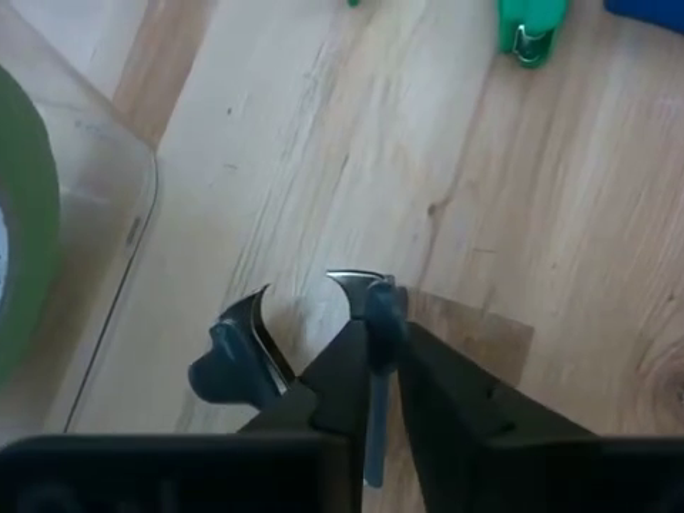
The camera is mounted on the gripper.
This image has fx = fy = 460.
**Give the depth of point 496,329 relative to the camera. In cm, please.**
12.6 centimeters.

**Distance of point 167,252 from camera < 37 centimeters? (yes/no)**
Yes.

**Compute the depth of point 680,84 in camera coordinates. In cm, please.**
12.8 centimeters.

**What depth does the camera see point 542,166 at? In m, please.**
0.132 meters.

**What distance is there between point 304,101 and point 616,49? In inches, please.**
3.7 inches.

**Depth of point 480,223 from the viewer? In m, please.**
0.132 meters.

